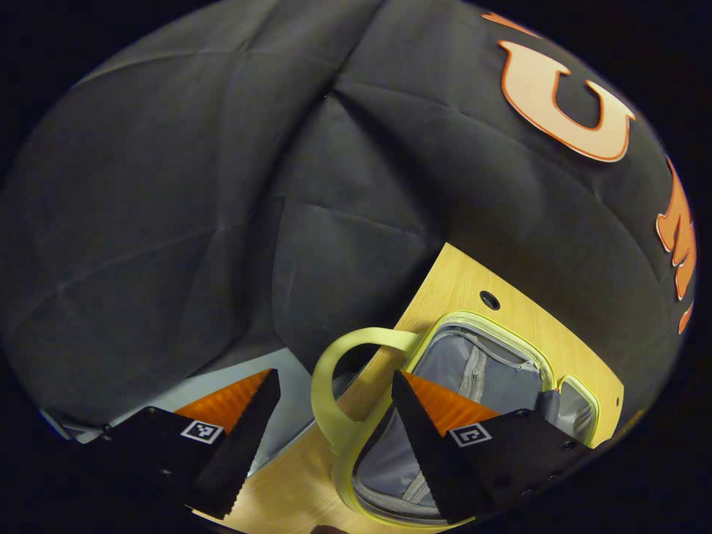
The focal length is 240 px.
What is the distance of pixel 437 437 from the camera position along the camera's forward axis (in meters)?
0.07

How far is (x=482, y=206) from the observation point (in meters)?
0.45

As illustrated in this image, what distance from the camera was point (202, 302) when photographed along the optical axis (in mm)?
507

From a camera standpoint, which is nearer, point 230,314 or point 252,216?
point 252,216

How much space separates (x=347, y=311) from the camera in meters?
0.70

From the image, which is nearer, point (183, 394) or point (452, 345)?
point (452, 345)

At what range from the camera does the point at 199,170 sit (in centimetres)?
33.3

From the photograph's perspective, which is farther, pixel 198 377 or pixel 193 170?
pixel 198 377

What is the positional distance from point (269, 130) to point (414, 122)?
0.31 m

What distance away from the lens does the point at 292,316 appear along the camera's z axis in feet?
2.44

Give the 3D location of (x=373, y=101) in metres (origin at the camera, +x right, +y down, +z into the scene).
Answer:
(0.047, -0.423, 0.410)

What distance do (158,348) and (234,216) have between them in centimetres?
45.0

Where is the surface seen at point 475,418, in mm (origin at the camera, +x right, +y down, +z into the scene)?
(55, 75, 75)

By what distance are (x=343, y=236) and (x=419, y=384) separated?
53.0 centimetres

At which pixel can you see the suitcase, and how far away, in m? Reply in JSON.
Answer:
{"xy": [503, 371], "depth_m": 0.258}

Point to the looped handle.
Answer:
[323,386]

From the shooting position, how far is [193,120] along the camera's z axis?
251mm

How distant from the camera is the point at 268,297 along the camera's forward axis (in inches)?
28.23

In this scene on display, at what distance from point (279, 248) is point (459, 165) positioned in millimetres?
516
